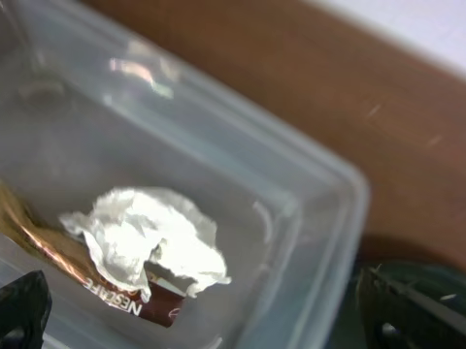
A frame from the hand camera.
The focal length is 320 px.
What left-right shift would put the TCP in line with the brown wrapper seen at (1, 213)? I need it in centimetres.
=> That's 15.4 cm to the left.
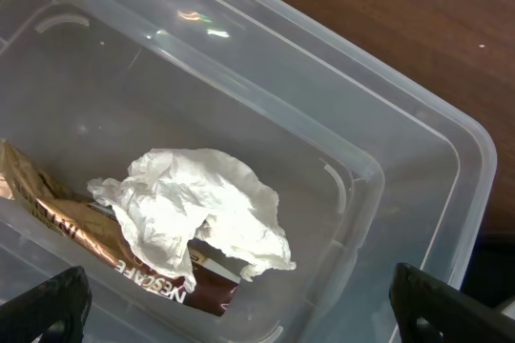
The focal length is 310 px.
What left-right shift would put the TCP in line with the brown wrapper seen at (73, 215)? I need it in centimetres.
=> That's 10.2 cm to the left.
